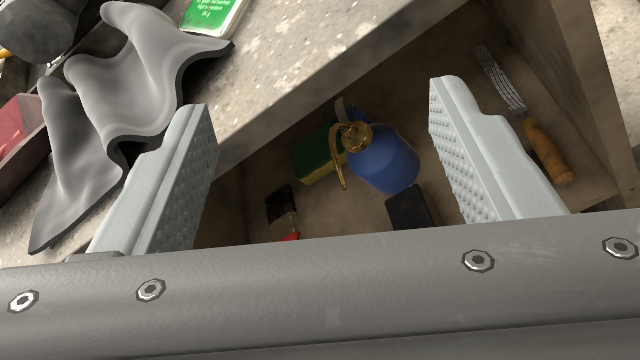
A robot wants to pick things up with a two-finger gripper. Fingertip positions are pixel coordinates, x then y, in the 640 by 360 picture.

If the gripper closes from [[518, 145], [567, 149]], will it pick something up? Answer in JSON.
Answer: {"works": false, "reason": "blocked"}

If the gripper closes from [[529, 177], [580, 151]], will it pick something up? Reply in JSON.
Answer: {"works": false, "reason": "off_balance"}

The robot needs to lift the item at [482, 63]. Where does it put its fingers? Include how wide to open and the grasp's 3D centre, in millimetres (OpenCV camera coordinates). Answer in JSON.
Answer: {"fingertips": [[501, 114], [532, 96]], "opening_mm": 41, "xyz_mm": [246, -93, 592]}

